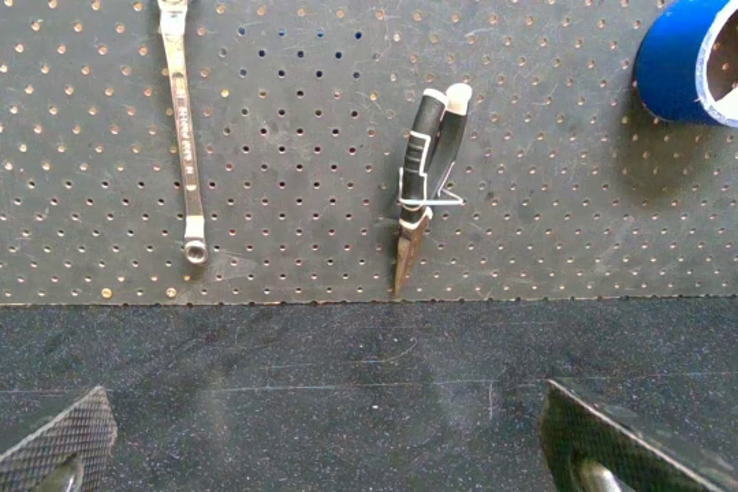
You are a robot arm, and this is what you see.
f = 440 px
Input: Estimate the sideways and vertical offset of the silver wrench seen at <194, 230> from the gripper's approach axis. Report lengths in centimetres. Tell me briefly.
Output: The gripper should go 10.4 cm left and 6.2 cm down.
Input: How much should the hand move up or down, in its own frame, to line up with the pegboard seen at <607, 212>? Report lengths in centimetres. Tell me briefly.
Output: Move the gripper 6.2 cm down.
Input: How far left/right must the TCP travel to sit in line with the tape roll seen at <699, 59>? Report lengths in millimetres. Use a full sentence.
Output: Taken left-right from the claw, the tape roll seen at <699, 59> is located 226 mm right.
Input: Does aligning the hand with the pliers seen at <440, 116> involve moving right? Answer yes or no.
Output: yes
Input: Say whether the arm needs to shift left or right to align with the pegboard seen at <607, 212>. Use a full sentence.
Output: The pegboard seen at <607, 212> is positioned to the gripper's right.
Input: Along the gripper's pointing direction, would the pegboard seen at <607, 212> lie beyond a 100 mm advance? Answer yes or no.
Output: yes
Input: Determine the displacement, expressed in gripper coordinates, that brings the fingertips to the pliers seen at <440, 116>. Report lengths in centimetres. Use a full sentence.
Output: Move the gripper 6.5 cm right, 2.3 cm up and 22.1 cm forward.
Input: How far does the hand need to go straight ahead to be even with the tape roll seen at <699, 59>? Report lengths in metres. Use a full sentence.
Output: Along the gripper's pointing direction, the tape roll seen at <699, 59> lies ahead of the fingertips by 0.244 m.
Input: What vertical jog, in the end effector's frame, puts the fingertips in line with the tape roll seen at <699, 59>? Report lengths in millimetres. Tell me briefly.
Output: The gripper should go 57 mm up.
